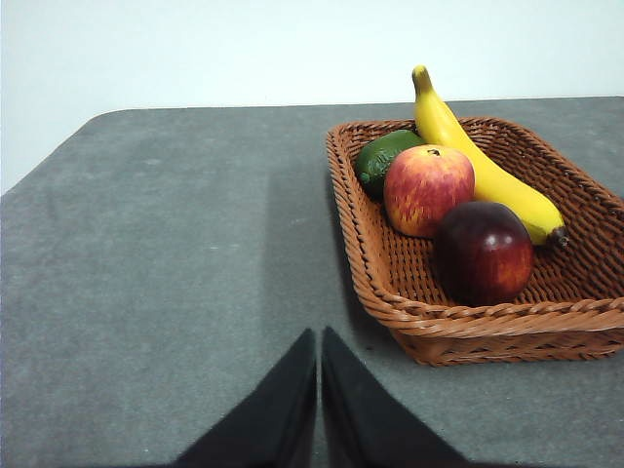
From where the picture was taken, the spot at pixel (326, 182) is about 47 centimeters away.
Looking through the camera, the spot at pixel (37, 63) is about 63 centimeters away.
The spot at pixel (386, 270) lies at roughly 32 centimeters from the camera.
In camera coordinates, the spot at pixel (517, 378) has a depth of 26 centimeters.
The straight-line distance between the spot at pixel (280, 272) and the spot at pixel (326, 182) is 16 centimeters.
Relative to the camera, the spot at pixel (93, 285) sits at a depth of 33 centimeters.
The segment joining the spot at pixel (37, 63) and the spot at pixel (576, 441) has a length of 76 centimeters.
